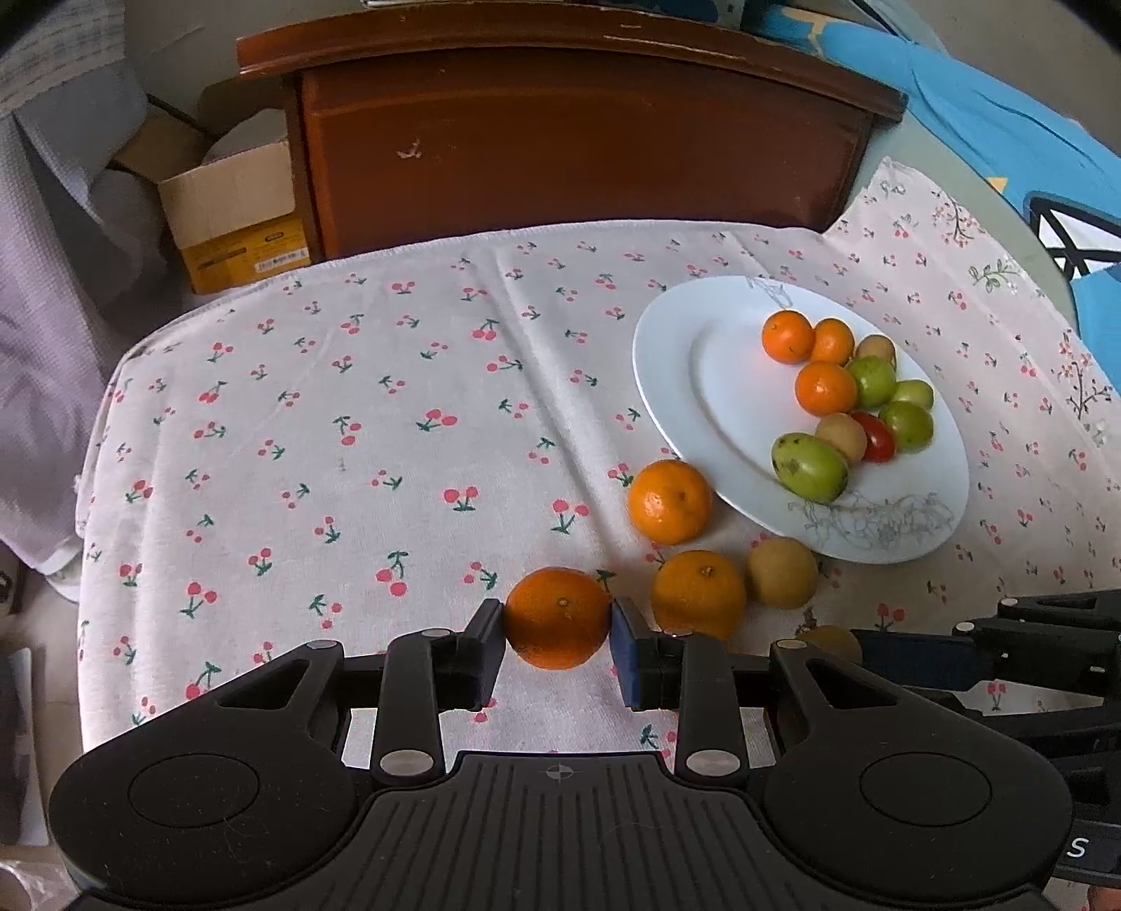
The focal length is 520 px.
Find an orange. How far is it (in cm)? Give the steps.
Location: (558, 612)
Endpoints: (556, 567), (556, 669)
Size in the image = 669 - 567 = 102 px
True size ≈ 2.9 cm
Distance from the camera = focal length * true size / size in the image = 520 * 2.9 / 102 = 14.8 cm
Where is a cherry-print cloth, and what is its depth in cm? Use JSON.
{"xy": [348, 450], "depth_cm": 21.5}
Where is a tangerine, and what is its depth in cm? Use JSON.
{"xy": [788, 333], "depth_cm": 25.3}
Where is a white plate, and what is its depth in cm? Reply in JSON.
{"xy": [714, 393], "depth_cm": 24.9}
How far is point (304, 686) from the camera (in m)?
0.08
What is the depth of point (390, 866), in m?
0.04
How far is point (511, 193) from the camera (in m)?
0.31
